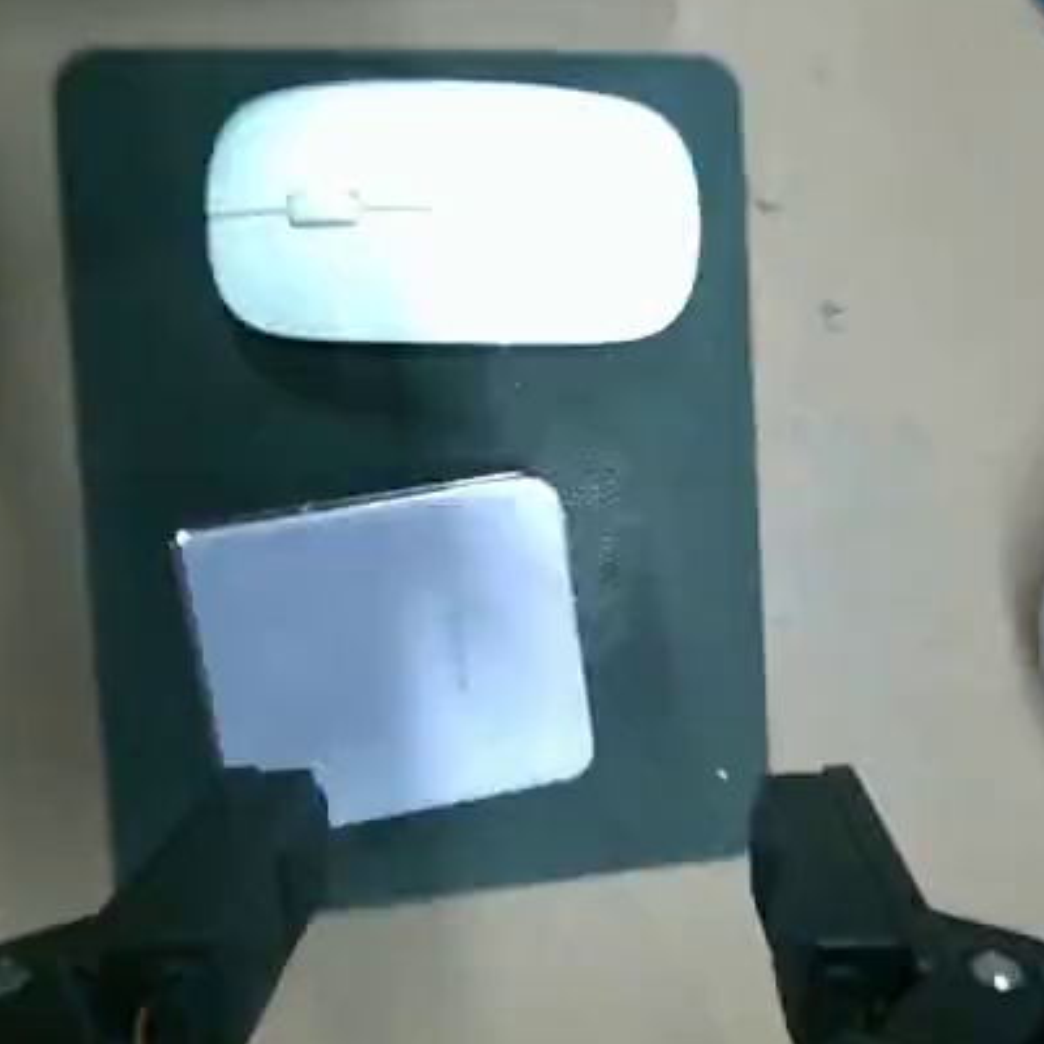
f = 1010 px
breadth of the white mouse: 2.3 inches
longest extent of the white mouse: 4.4 inches
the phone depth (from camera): 9.3 inches
